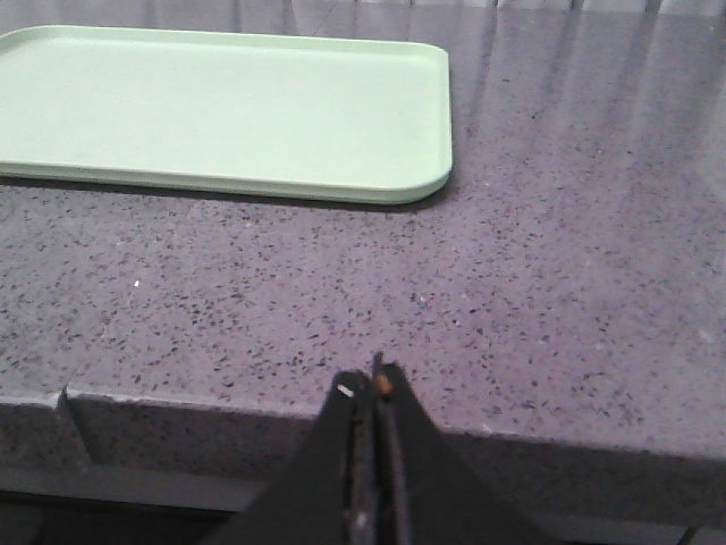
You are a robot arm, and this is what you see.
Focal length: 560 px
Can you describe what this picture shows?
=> A pale green tray with rounded corners sits on a speckled purplish-grey stone countertop, with a dark gripper in the foreground near the counter's edge.
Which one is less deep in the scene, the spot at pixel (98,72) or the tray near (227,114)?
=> The tray near (227,114)
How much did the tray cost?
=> The photo can't tell me that.
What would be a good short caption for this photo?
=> Gripper over a speckled countertop
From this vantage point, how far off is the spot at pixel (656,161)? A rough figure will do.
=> About 32 centimetres
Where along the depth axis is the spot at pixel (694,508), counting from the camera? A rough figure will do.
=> About 17 centimetres
